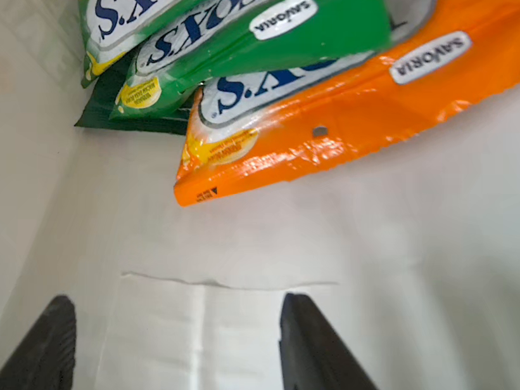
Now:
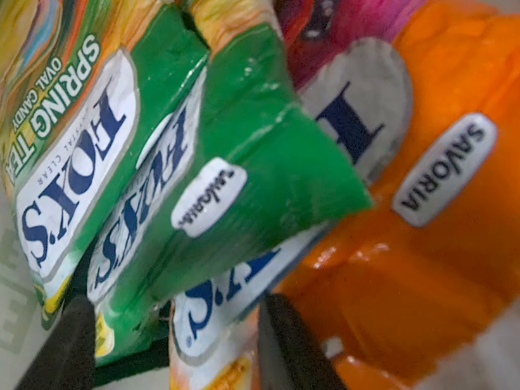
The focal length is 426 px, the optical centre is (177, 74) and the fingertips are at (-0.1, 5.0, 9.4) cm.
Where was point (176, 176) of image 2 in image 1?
[260, 0]
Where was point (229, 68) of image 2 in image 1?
out of view
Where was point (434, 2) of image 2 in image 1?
out of view
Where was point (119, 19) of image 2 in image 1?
out of view
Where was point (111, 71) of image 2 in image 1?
out of view
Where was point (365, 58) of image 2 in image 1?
out of view
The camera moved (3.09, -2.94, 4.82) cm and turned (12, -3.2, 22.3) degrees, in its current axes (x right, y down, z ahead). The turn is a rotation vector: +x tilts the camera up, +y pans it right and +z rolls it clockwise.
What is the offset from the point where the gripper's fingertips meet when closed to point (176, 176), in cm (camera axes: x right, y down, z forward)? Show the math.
Same point in image 1: (260, 0)
Lens distortion: small, but non-square pixels can throw off triangulation
Depth ≈ 10.2 cm
Right of the camera = (x - centre x) · depth / focal length = (176 - 177) · 10.2 / 426 = 0.0 cm
Down from the camera = (y - centre y) · depth / focal length = (176 - 74) · 10.2 / 426 = 2.4 cm
Offset = (right, down, depth) - fingertips = (0.0, 2.4, 10.2) - (-0.1, 5.0, 9.4) = (0.1, -2.6, 0.8) cm
If I closed now, would that point be between the fingertips? no
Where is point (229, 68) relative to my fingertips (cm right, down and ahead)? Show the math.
Same point in image 1: out of view, so can't triangulate
Depth ≈ 10.0 cm
Right of the camera = (x - centre x) · depth / focal length = (229 - 177) · 10.0 / 426 = 1.2 cm
Down from the camera = (y - centre y) · depth / focal length = (68 - 74) · 10.0 / 426 = -0.1 cm
Offset = (right, down, depth) - fingertips = (1.2, -0.1, 10.0) - (-0.1, 5.0, 9.4) = (1.3, -5.1, 0.6) cm
If I closed now, would that point be between the fingertips? no
